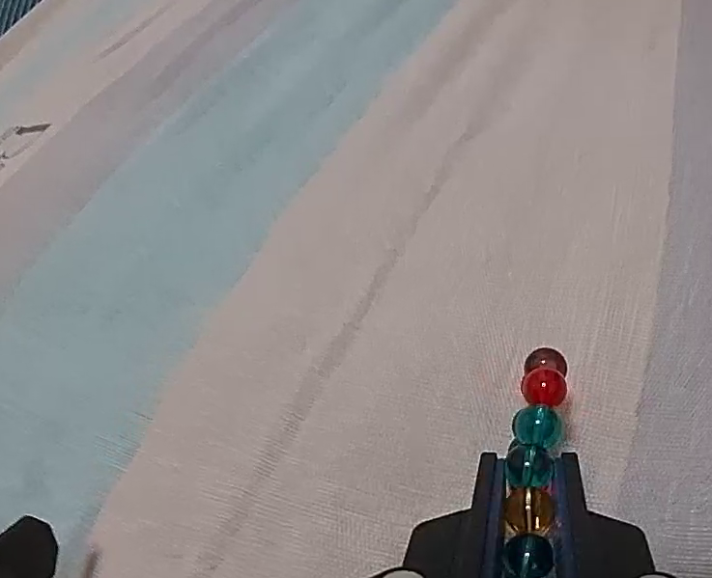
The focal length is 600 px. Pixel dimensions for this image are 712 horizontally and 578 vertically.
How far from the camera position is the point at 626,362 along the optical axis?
0.502 ft

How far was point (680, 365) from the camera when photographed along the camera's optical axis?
0.147 meters

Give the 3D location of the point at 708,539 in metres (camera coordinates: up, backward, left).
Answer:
(-0.060, -0.112, -0.080)

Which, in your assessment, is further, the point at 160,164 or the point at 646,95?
the point at 160,164

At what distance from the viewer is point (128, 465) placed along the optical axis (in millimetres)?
183

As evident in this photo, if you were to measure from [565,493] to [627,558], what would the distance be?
2.3 centimetres

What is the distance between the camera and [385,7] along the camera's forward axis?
389mm

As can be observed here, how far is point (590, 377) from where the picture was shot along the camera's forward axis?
15.3 cm

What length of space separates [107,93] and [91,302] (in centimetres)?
28.1

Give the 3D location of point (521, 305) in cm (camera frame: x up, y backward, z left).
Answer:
(-0.5, -17.9, -5.1)

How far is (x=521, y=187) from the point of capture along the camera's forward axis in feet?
0.714

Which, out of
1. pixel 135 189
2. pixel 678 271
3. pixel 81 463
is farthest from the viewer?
pixel 135 189

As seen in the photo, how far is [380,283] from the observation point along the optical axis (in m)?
0.204

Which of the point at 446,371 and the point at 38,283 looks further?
the point at 38,283

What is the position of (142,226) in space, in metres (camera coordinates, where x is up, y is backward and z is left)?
(0.031, -0.280, 0.107)

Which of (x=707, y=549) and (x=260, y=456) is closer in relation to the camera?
(x=707, y=549)

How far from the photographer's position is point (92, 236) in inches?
11.48

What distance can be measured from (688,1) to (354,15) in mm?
226

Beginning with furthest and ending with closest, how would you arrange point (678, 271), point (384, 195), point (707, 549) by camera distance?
1. point (384, 195)
2. point (678, 271)
3. point (707, 549)

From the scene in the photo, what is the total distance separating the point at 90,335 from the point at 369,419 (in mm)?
139

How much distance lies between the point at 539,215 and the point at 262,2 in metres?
0.393

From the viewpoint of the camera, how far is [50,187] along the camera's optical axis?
361mm

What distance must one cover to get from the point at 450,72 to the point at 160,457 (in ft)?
0.754
